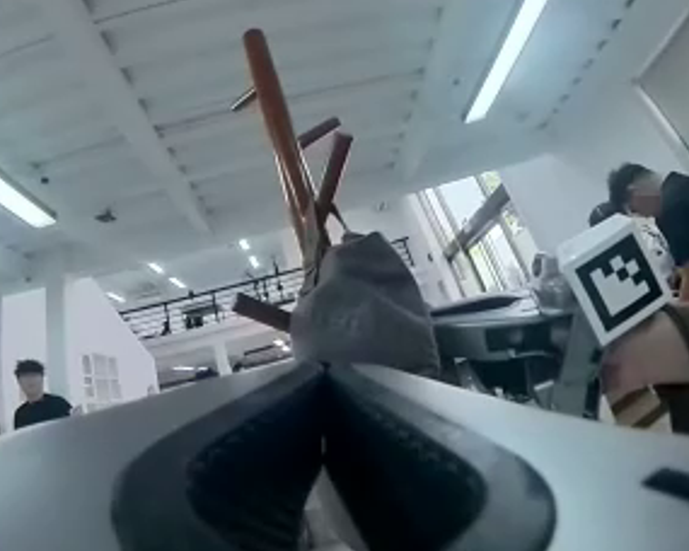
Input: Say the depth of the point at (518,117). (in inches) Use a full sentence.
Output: The point at (518,117) sits 130.4 in from the camera.
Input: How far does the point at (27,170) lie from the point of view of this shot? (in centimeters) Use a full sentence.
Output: The point at (27,170) lies at roughly 185.4 cm from the camera.
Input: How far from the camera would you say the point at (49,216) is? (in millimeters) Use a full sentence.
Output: The z-distance from the camera to the point at (49,216) is 1911 mm.
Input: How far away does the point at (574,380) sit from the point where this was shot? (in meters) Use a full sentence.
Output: From where the picture was taken, the point at (574,380) is about 0.260 m away.
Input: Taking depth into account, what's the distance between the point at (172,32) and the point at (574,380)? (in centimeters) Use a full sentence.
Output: The Euclidean distance from the point at (172,32) to the point at (574,380) measures 193.0 cm.
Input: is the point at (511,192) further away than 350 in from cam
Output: No
